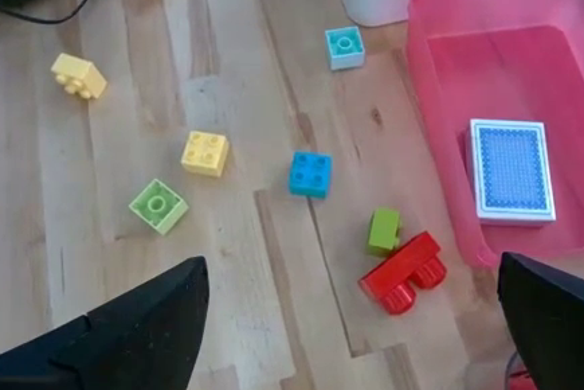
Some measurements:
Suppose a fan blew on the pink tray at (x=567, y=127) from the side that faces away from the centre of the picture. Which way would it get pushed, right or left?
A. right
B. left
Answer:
B
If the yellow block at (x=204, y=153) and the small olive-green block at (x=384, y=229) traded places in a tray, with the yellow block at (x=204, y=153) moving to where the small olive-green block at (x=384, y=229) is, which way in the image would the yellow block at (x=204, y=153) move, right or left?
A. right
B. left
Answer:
A
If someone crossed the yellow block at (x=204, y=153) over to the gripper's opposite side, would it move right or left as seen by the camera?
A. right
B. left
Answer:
A
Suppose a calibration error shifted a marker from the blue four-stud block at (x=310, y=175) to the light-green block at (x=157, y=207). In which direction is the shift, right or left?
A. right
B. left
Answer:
B
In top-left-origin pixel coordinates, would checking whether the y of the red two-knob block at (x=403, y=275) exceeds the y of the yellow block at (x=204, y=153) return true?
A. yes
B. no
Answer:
A
